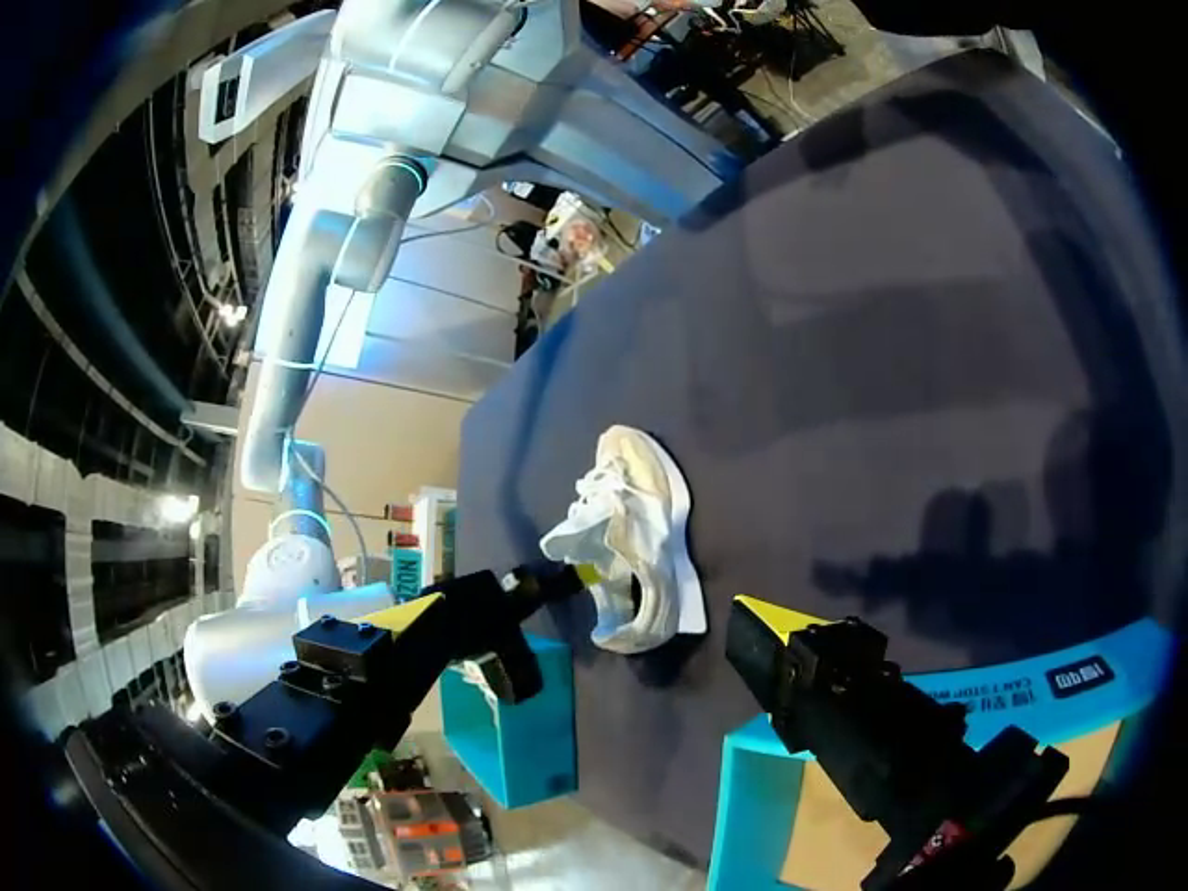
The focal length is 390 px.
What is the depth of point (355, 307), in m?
1.702
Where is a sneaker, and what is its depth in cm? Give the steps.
Position in the image: (633, 541)
Edges: (561, 560), (687, 521)
Apparent size = sqrt((687 - 561)^2 + (560 - 521)^2) = 132 px
Real size ≈ 14.8 cm
Depth = focal length * real size / apparent size = 390 * 14.8 / 132 = 43.7 cm
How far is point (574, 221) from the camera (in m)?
2.162
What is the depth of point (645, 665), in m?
0.463
